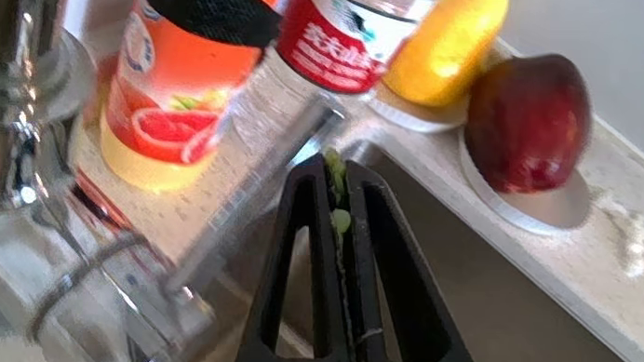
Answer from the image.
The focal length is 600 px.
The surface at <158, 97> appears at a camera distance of twenty-four centimetres.
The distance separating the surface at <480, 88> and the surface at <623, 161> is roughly thirteen centimetres.
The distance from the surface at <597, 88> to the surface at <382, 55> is twenty-three centimetres.
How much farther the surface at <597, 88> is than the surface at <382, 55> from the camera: sixteen centimetres.
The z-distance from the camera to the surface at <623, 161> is forty-four centimetres.
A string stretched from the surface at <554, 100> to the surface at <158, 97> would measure twenty-five centimetres.
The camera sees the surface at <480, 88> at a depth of forty-one centimetres.
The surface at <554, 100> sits thirty-eight centimetres from the camera.
